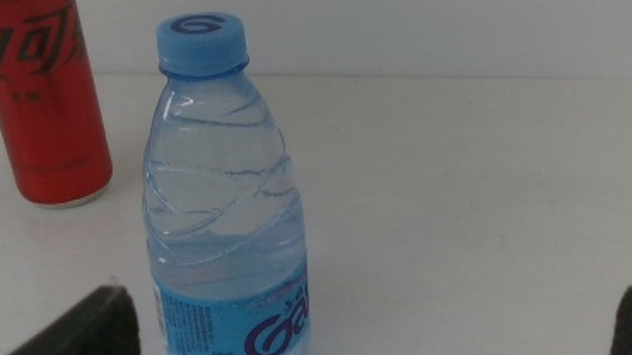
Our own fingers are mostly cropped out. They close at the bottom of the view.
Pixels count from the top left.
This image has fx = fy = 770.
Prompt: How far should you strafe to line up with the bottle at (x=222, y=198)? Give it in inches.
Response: 1.9 inches left, roughly.

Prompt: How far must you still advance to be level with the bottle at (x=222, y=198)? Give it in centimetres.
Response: It's 15.9 centimetres.

